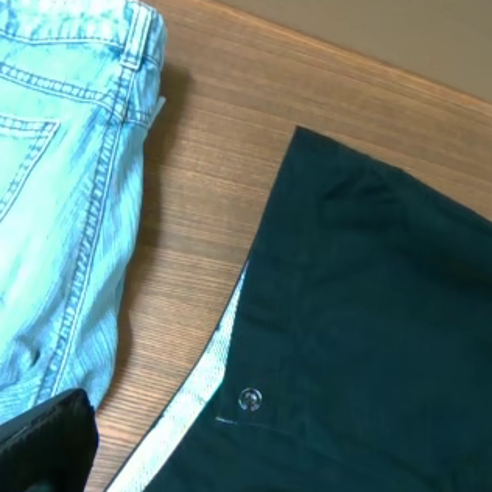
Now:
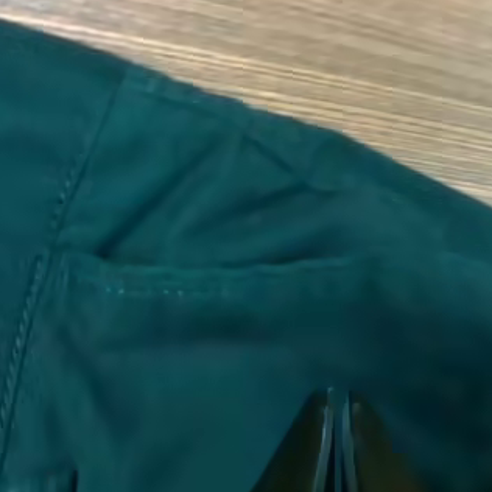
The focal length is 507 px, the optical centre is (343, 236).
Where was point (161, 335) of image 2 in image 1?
[368, 240]
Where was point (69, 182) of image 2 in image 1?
[346, 189]
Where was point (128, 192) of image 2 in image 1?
[362, 195]
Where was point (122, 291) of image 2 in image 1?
[358, 224]
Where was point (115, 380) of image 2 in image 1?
[355, 249]
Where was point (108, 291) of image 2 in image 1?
[354, 224]
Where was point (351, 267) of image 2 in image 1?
[430, 233]
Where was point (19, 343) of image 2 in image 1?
[331, 232]
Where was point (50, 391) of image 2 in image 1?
[338, 247]
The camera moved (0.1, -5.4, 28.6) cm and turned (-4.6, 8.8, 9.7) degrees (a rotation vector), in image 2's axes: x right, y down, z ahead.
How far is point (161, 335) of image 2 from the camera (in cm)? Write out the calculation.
Match in image 1: (368, 240)
Lens distortion: small
Without the rotation = (368, 240) rotated by (4.6, -8.8, -9.7) degrees = (287, 202)
Disparity in y = 202 - 335 = -133 px
Pixels from centre = 202 - 236 = -34 px
Depth = (focal length · move down - pixels from centre · move ahead) / disparity = (507 · (-5.4) - (-34) · 28.6) / (-133) = (-2737.8 - (-972.4)) / (-133) = -1765.4 / (-133) = 13.3 cm
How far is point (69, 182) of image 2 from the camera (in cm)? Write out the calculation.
Match in image 1: (346, 189)
Lens distortion: small
Without the rotation = (346, 189) rotated by (4.6, -8.8, -9.7) degrees = (256, 154)
Disparity in x = 256 - 69 = 187 px
Pixels from centre = 256 - 343 = -87 px
Depth = (focal length · move right - pixels from centre · move ahead) / disparity = (507 · 0.1 - (-87) · 28.6) / 187 = (50.7 - (-2488.2)) / 187 = 2538.9 / 187 = 13.6 cm
